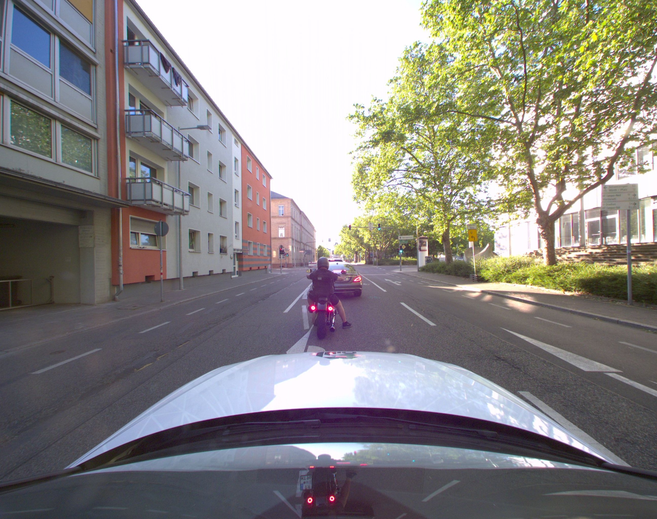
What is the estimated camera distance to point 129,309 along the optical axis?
27.7ft

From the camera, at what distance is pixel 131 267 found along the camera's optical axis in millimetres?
10231

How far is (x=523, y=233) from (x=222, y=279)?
3264 cm

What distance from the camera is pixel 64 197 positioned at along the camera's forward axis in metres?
7.65

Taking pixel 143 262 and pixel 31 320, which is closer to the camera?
pixel 31 320

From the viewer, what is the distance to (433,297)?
374 inches

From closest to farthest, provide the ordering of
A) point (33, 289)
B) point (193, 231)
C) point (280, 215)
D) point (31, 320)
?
point (31, 320) → point (33, 289) → point (193, 231) → point (280, 215)

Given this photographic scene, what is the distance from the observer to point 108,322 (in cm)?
685

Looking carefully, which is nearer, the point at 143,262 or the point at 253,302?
the point at 253,302

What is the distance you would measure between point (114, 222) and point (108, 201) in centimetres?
142

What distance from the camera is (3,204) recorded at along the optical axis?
6.86 metres

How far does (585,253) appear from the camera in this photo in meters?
16.4

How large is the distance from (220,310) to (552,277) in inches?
508

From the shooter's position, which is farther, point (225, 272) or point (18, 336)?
point (225, 272)

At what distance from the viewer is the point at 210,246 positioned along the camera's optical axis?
55.9 ft

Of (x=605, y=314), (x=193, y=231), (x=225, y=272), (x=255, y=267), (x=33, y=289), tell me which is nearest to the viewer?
(x=605, y=314)

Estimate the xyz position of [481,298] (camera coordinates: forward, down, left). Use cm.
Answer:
(959, 154, -580)

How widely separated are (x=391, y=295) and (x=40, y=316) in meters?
11.3

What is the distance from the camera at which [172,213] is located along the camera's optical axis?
12.0 metres

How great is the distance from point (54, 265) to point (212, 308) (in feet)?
20.6

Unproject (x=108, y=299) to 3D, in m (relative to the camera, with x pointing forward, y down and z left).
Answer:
(9.34, 1.57, 8.52)

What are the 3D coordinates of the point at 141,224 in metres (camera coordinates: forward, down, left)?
(11.19, -1.52, 8.72)

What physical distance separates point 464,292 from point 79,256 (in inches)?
614
